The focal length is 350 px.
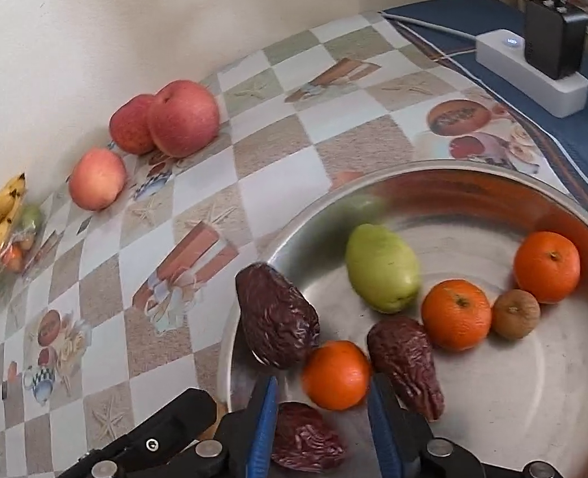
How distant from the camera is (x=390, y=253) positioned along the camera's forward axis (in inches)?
6.80

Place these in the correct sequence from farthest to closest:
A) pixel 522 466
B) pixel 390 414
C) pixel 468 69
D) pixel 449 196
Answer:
pixel 468 69, pixel 449 196, pixel 522 466, pixel 390 414

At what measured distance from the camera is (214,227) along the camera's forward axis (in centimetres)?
26.9

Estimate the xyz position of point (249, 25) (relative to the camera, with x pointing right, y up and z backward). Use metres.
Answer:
(-0.063, 0.292, -0.405)

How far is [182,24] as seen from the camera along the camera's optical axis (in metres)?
0.381

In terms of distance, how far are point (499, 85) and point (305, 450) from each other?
33.4 centimetres

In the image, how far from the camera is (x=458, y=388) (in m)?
0.154

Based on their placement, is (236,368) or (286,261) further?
(286,261)

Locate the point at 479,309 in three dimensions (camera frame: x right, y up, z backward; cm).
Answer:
(8.9, -3.1, -14.6)

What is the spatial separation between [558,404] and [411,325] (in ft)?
0.319

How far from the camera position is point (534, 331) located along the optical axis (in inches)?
6.00

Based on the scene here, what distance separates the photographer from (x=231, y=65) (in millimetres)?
425

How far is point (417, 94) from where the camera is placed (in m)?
0.266

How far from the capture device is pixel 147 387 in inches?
8.86

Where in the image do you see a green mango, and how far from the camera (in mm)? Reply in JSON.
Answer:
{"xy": [382, 268], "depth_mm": 172}

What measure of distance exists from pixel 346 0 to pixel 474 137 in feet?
1.043

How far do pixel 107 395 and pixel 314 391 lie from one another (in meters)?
0.192

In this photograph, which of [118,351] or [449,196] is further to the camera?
[118,351]

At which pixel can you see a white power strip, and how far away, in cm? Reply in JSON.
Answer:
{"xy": [524, 69], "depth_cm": 23.1}
